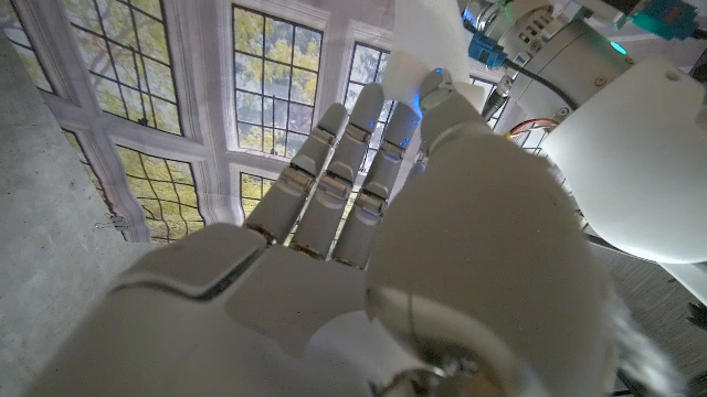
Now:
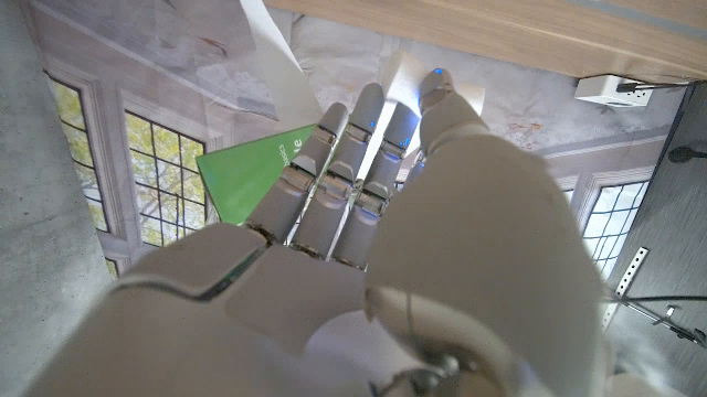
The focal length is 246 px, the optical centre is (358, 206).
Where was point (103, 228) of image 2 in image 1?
[46, 89]
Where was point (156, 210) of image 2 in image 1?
[109, 68]
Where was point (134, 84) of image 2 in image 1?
out of view
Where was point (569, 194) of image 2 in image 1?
hidden
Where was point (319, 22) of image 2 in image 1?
out of view
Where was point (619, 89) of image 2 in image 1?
out of view
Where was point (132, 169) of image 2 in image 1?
[60, 1]
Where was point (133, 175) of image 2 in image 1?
[65, 12]
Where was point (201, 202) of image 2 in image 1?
[165, 62]
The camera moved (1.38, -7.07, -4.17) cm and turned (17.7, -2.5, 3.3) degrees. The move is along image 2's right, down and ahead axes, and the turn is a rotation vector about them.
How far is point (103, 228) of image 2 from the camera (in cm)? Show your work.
In image 1: (46, 89)
Lens distortion: small, but non-square pixels can throw off triangulation
Estimated depth ≈ 61.3 cm
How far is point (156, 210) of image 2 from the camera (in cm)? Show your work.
In image 1: (109, 68)
Lens distortion: small, but non-square pixels can throw off triangulation
Estimated depth ≈ 59.7 cm
